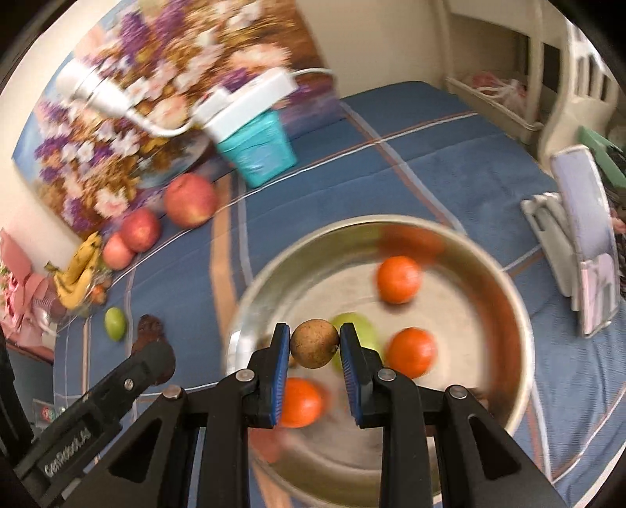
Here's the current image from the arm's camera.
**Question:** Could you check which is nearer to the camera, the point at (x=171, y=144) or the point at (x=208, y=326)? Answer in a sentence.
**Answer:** Pretty sure it's the point at (x=208, y=326).

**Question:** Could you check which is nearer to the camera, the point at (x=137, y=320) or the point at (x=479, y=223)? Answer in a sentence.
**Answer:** Pretty sure it's the point at (x=479, y=223).

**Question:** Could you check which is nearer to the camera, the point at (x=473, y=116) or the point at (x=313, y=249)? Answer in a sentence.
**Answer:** Pretty sure it's the point at (x=313, y=249).

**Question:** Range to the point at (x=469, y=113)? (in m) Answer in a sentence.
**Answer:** That's 0.254 m.

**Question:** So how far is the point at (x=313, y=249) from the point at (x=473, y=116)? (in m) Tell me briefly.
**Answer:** approx 0.332 m

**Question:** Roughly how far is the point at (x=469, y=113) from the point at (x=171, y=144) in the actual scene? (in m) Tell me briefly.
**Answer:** Roughly 0.467 m in a straight line.

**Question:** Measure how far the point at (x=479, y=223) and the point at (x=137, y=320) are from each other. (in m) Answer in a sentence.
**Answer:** The distance is about 0.445 m.

